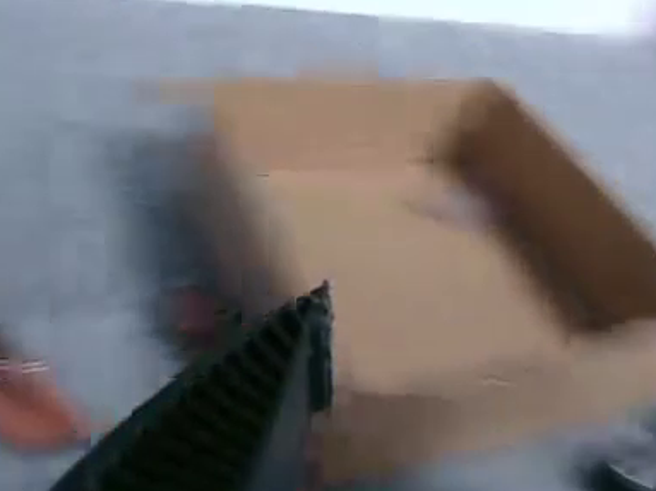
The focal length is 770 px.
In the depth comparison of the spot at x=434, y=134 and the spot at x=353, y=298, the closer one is the spot at x=353, y=298.
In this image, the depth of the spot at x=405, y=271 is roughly 31 cm.
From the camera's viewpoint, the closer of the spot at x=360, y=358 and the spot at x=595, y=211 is the spot at x=360, y=358.
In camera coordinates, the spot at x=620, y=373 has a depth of 27 cm.
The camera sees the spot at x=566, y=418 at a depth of 28 cm.
